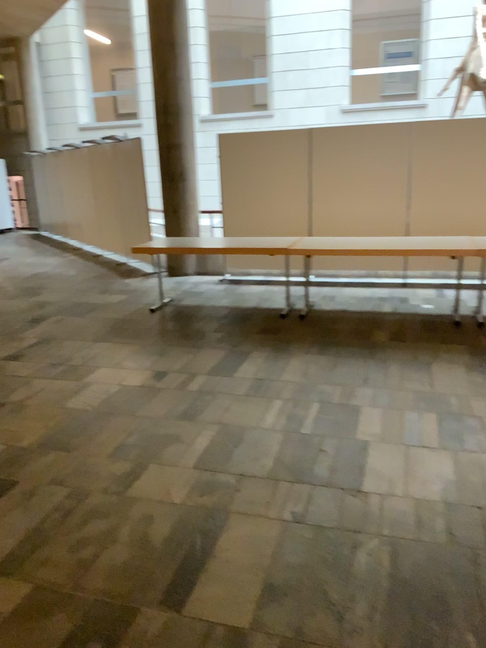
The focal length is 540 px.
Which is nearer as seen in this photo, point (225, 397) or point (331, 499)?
point (331, 499)

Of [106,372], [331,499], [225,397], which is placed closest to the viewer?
[331,499]

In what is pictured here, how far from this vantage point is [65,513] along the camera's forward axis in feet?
8.15

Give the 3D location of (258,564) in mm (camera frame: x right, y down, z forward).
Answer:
(60, 943, 2126)

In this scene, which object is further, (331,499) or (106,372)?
(106,372)

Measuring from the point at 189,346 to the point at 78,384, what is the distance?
3.62ft

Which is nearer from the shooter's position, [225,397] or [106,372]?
[225,397]

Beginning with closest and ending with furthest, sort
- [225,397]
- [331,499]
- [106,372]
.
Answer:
1. [331,499]
2. [225,397]
3. [106,372]

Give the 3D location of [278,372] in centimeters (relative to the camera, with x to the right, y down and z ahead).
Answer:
(27, 37, 414)

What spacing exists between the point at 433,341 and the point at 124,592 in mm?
3448

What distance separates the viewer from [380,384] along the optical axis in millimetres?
3798

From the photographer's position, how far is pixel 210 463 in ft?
9.45

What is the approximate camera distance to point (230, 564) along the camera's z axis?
2134 mm

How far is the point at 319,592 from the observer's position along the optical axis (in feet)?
6.50

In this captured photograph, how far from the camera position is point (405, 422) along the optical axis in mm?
3232

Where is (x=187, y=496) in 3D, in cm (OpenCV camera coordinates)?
(-27, 82, 259)

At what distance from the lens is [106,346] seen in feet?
15.7

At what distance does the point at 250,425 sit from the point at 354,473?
784 mm

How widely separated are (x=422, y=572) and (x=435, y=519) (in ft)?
1.17

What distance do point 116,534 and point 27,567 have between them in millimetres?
364

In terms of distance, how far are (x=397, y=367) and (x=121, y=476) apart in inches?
89.7

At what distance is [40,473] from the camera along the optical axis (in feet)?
9.31

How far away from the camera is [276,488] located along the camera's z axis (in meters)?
2.62
